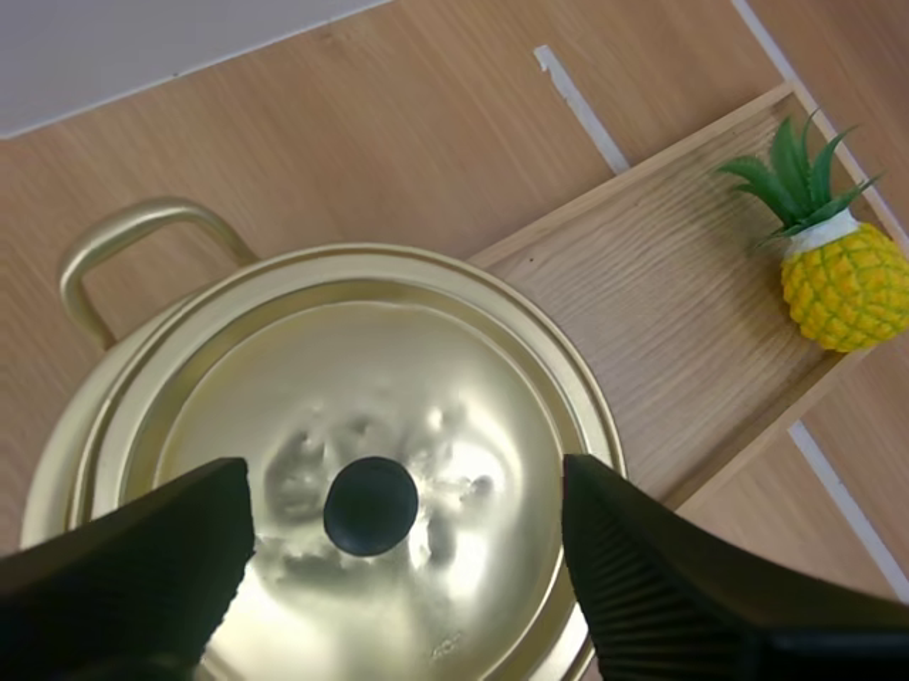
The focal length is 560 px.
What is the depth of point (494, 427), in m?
0.187
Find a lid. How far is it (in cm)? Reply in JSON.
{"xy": [428, 369], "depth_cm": 18.7}
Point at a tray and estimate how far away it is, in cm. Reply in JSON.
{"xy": [668, 298], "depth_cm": 30.0}
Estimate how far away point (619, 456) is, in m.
0.190
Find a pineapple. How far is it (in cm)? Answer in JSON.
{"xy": [841, 284], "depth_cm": 27.5}
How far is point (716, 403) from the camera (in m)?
0.295
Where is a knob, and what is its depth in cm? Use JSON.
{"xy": [371, 505], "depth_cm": 15.4}
